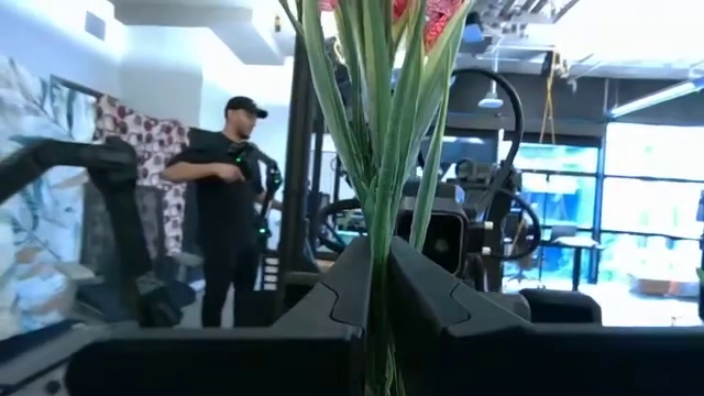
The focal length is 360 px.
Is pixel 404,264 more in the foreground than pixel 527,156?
yes
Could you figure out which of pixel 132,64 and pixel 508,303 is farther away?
pixel 132,64
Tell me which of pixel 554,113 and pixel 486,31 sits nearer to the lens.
pixel 486,31
